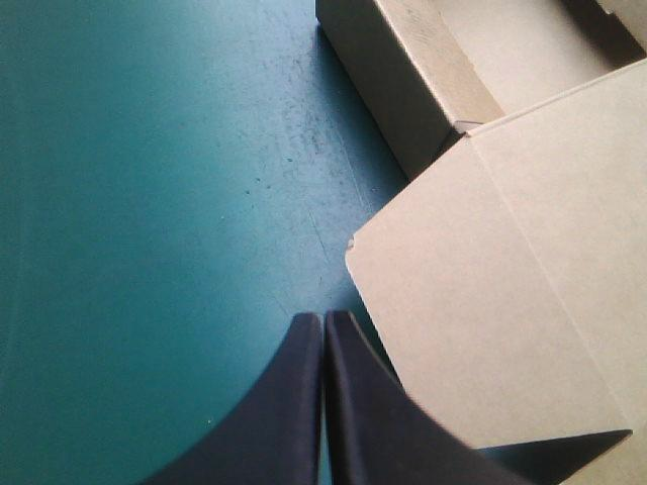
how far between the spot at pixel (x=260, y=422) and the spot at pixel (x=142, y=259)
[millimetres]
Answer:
317
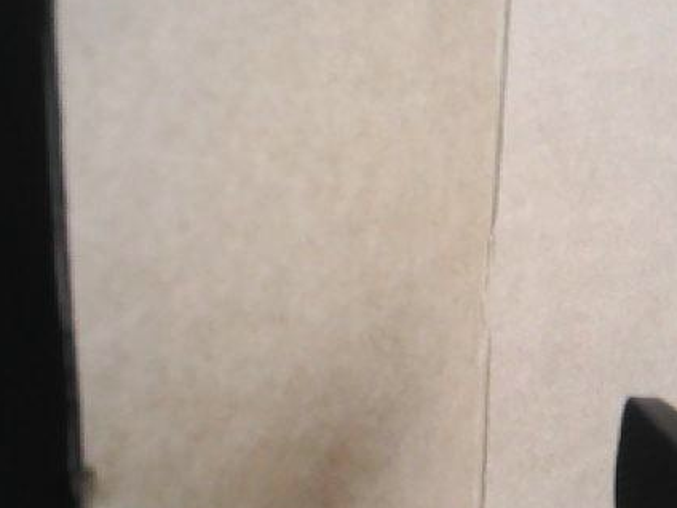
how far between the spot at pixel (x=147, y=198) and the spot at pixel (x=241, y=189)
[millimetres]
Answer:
14
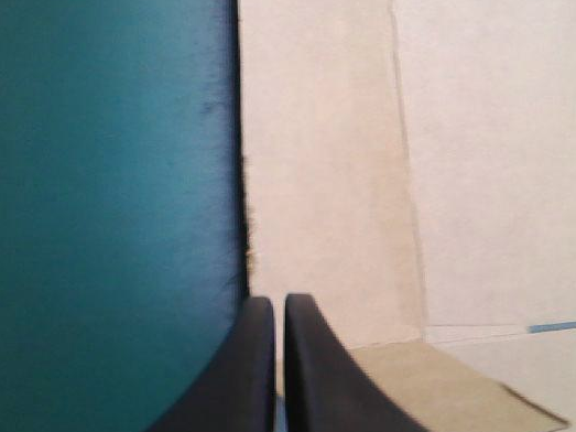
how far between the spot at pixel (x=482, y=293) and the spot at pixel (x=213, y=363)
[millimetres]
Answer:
249
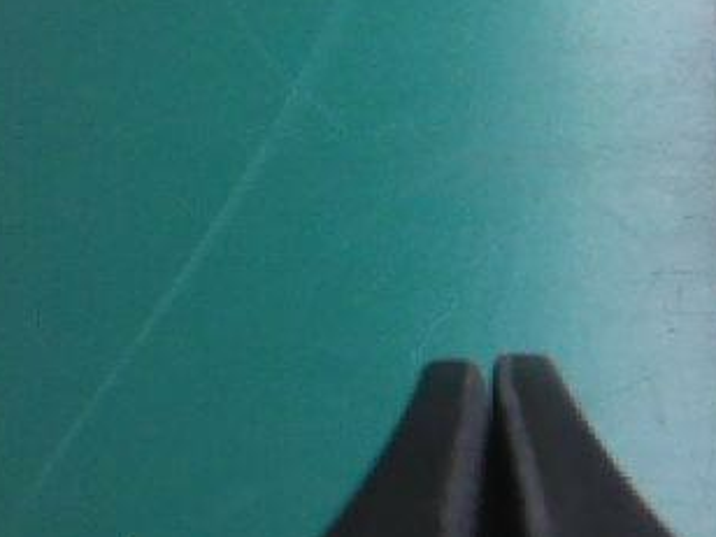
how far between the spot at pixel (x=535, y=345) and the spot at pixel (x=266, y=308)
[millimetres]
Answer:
72
